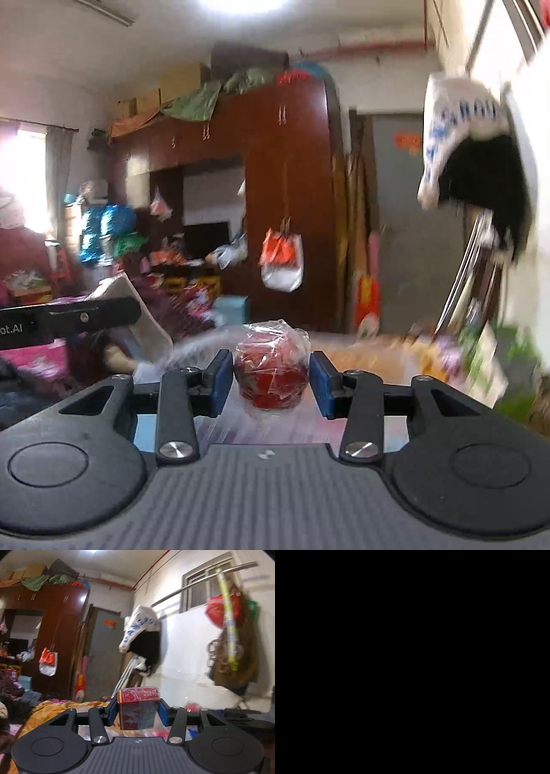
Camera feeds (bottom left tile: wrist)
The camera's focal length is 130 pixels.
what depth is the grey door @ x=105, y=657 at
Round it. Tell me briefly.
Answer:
267 centimetres or so.
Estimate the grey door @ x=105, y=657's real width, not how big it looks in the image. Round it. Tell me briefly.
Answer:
About 74 centimetres, judging by the image.
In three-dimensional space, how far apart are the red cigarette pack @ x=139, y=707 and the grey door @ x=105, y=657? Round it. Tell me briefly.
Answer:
Looks like 265 centimetres.
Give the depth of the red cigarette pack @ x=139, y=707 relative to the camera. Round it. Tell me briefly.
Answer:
13 centimetres from the camera.
